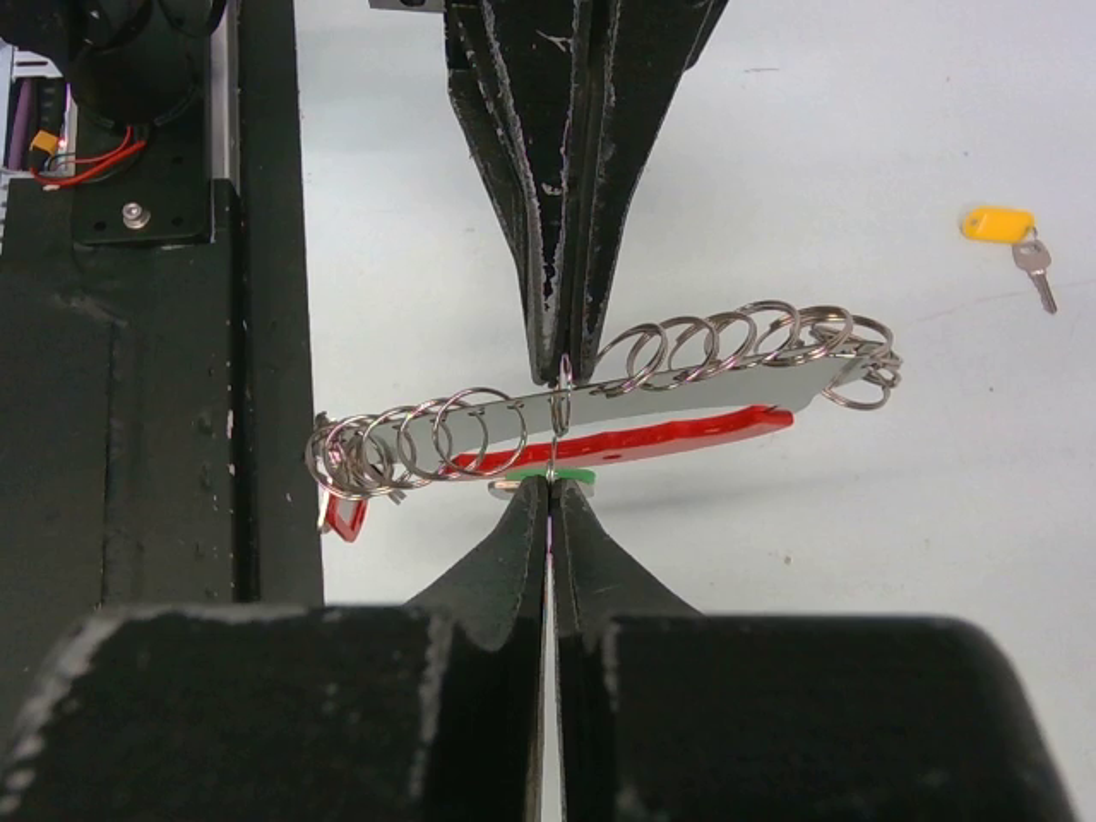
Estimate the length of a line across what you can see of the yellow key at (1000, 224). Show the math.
Physical size ≈ 4.6 cm
Opposite edges: (963, 220), (1033, 229)
Apparent size = √((1033 - 963)² + (229 - 220)²) = 71 px
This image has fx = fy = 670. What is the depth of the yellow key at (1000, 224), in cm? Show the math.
Depth = focal length · physical size / apparent size = 670 · 4.6 / 71 = 43.4 cm
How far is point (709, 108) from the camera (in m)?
0.454
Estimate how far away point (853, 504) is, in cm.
38.4
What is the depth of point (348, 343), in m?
0.376
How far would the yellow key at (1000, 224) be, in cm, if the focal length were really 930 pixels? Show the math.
Depth = focal length · physical size / apparent size = 930 · 4.6 / 71 = 60.3 cm
